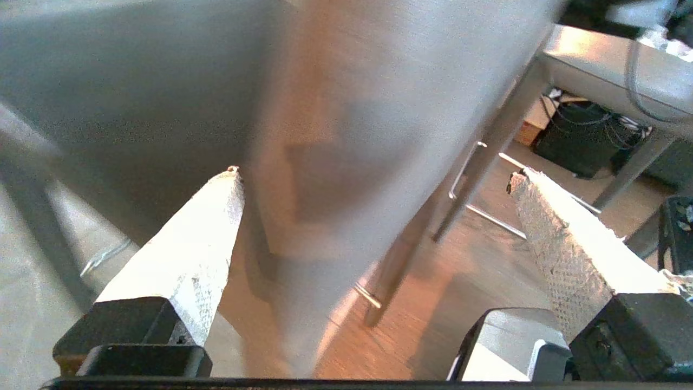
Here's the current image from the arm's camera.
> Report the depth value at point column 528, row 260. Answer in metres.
Approximately 1.123 m.
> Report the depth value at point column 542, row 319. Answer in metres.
Approximately 0.598 m.
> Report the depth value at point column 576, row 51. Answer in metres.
Approximately 0.636 m.
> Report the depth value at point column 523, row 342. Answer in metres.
Approximately 0.562 m.
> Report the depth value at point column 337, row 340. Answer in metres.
Approximately 0.793 m.
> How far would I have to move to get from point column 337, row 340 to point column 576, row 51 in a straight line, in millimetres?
approx 753 mm
